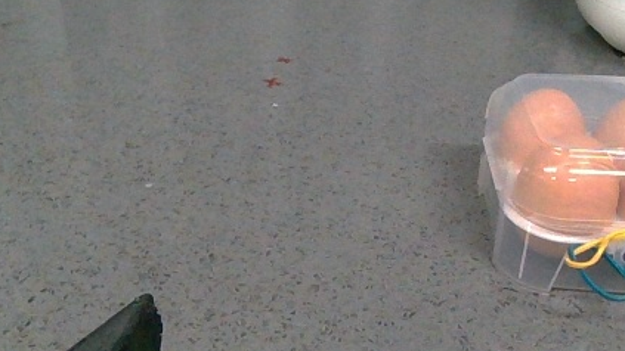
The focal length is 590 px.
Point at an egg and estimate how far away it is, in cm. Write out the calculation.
Position in the image: (544, 118)
Opposite edges: (500, 142), (575, 104)
Span in pixels = √((575 - 500)² + (142 - 104)²) = 84 px
Physical span ≈ 4.2 cm
Depth = focal length · physical span / span in pixels = 590 · 4.2 / 84 = 29.5 cm
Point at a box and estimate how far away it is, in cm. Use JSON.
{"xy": [612, 162], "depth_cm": 24.1}
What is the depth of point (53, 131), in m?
0.362
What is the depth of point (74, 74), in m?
0.441
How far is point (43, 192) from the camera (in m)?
0.305
